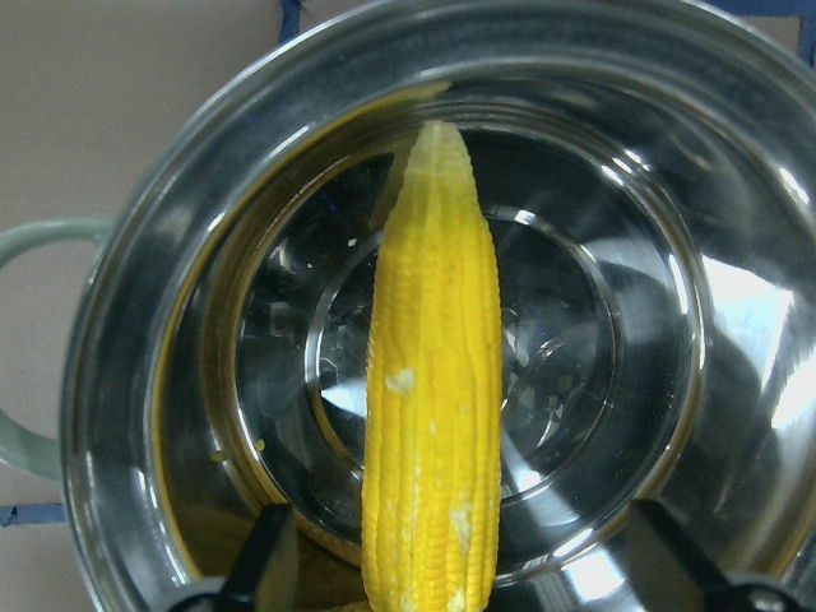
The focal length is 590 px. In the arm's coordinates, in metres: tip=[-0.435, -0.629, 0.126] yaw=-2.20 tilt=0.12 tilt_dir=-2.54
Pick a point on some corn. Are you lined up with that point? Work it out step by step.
Corn: at (435, 337)
Spot straight below the gripper: (437, 464)
Offset right in the picture ≈ 0.000 m
Offset up in the picture ≈ 0.042 m
Picture right, in the arm's axes = (cos(yaw), sin(yaw)) = (cos(-2.20), sin(-2.20)) = (-0.589, -0.808)
Picture up, in the arm's axes = (-sin(yaw), cos(yaw)) = (0.808, -0.589)
Move = offset right * picture right + offset up * picture up = 0.000 * (-0.589, -0.808) + 0.042 * (0.808, -0.589) = (0.034, -0.025) m
Goal = tip + move = (-0.435, -0.629) + (0.034, -0.025) = (-0.401, -0.654) m
Length of the move = sqrt(0.034^2 + (-0.025)^2) = 0.042 m
Lined up (within 0.02 m)? 0.042 >= 0.02, so no
